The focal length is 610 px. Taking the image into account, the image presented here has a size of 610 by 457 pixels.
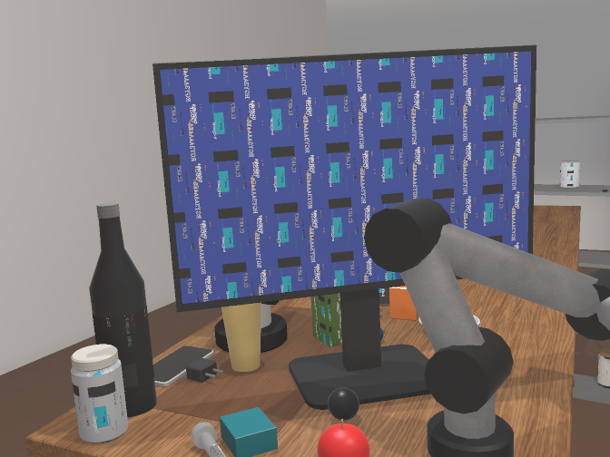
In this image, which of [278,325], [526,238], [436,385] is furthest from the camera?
[278,325]

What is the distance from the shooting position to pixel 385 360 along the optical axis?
0.986 meters

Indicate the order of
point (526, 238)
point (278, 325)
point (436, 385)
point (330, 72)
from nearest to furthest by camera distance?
point (436, 385)
point (330, 72)
point (526, 238)
point (278, 325)

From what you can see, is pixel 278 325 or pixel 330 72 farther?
pixel 278 325

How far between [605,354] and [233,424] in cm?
232.1

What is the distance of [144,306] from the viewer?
0.859 metres

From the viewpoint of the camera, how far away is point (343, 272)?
2.983 feet

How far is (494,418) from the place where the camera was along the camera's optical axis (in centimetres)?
71.3

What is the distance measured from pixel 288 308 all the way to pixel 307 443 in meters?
0.532

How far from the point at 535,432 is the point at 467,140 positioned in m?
0.414

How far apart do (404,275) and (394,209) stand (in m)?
0.081

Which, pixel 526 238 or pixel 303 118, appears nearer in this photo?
pixel 303 118

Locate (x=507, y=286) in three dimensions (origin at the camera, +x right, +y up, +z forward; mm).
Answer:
(247, -70, 757)

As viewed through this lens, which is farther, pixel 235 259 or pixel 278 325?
pixel 278 325

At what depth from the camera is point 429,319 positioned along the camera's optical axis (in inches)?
27.74

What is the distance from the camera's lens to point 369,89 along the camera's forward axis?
0.869m

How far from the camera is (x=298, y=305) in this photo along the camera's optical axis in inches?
51.81

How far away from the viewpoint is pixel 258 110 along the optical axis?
2.750 ft

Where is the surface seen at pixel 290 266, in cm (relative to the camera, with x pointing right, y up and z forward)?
(-2.2, -5.5, 88.9)

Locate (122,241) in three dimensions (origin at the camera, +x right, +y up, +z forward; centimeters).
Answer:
(-25.5, -1.8, 84.2)

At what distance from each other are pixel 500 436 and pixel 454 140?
0.421 metres

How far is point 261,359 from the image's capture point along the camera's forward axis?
1037 mm

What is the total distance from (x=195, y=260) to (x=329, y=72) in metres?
0.323
